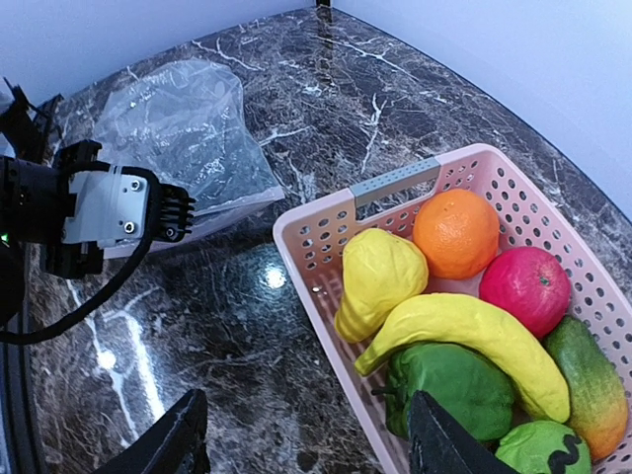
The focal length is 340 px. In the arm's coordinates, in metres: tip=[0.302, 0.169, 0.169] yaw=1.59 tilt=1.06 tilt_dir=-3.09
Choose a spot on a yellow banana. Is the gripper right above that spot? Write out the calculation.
Yellow banana: at (464, 320)
Going straight down, the gripper lands at: (322, 431)
Gap right in the picture ≈ 0.092 m
Gap up in the picture ≈ 0.057 m
Picture right, in the arm's axes = (cos(yaw), sin(yaw)) = (cos(1.59), sin(1.59)) = (-0.019, 1.000)
Picture up, in the arm's axes = (-sin(yaw), cos(yaw)) = (-1.000, -0.019)
Move = gap right · picture right + gap up · picture up = 0.092 · (-0.019, 1.000) + 0.057 · (-1.000, -0.019) = (-0.059, 0.091) m
New position = tip + move = (0.302, 0.169) + (-0.059, 0.091) = (0.243, 0.260) m
Length of the move = √((-0.059)² + 0.091²) = 0.108 m
Lined up (within 0.02 m)? 0.108 ≥ 0.02, so no
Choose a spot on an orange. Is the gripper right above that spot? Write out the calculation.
Orange: at (455, 232)
Going straight down, the gripper lands at: (322, 431)
Gap right in the picture ≈ 0.104 m
Gap up in the picture ≈ 0.128 m
Picture right, in the arm's axes = (cos(yaw), sin(yaw)) = (cos(1.59), sin(1.59)) = (-0.019, 1.000)
Picture up, in the arm's axes = (-sin(yaw), cos(yaw)) = (-1.000, -0.019)
Move = gap right · picture right + gap up · picture up = 0.104 · (-0.019, 1.000) + 0.128 · (-1.000, -0.019) = (-0.130, 0.102) m
New position = tip + move = (0.302, 0.169) + (-0.130, 0.102) = (0.172, 0.271) m
Length of the move = √((-0.130)² + 0.102²) = 0.165 m
Lined up (within 0.02 m)? 0.165 ≥ 0.02, so no
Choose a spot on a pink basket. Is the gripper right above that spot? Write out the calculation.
Pink basket: at (312, 232)
Going straight down, the gripper lands at: (322, 431)
Gap right in the picture ≈ -0.002 m
Gap up in the picture ≈ 0.134 m
Picture right, in the arm's axes = (cos(yaw), sin(yaw)) = (cos(1.59), sin(1.59)) = (-0.019, 1.000)
Picture up, in the arm's axes = (-sin(yaw), cos(yaw)) = (-1.000, -0.019)
Move = gap right · picture right + gap up · picture up = -0.002 · (-0.019, 1.000) + 0.134 · (-1.000, -0.019) = (-0.134, -0.005) m
New position = tip + move = (0.302, 0.169) + (-0.134, -0.005) = (0.168, 0.164) m
Length of the move = √((-0.134)² + (-0.005)²) = 0.134 m
Lined up (within 0.02 m)? 0.134 ≥ 0.02, so no
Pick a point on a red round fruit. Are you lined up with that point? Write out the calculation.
Red round fruit: at (525, 281)
Going straight down, the gripper lands at: (322, 431)
Gap right in the picture ≈ 0.150 m
Gap up in the picture ≈ 0.081 m
Picture right, in the arm's axes = (cos(yaw), sin(yaw)) = (cos(1.59), sin(1.59)) = (-0.019, 1.000)
Picture up, in the arm's axes = (-sin(yaw), cos(yaw)) = (-1.000, -0.019)
Move = gap right · picture right + gap up · picture up = 0.150 · (-0.019, 1.000) + 0.081 · (-1.000, -0.019) = (-0.084, 0.148) m
New position = tip + move = (0.302, 0.169) + (-0.084, 0.148) = (0.218, 0.317) m
Length of the move = √((-0.084)² + 0.148²) = 0.170 m
Lined up (within 0.02 m)? 0.170 ≥ 0.02, so no
